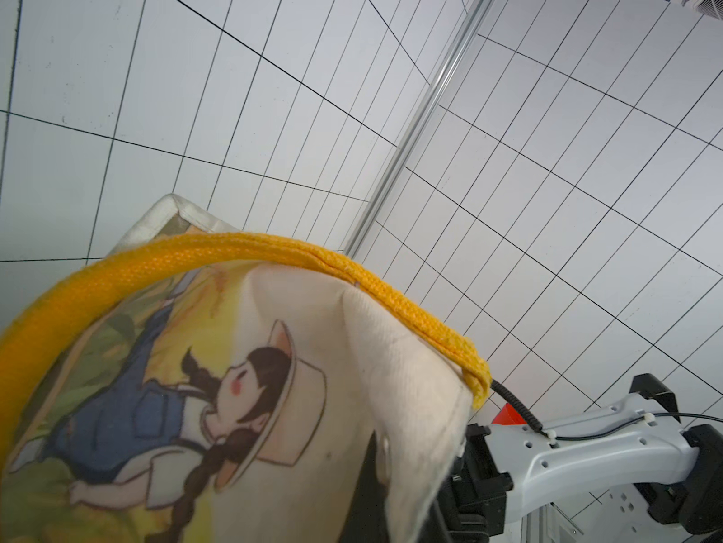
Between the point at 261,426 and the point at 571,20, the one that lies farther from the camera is the point at 571,20.
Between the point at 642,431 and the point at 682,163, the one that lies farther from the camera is the point at 682,163.
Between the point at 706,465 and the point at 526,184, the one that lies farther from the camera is the point at 526,184.
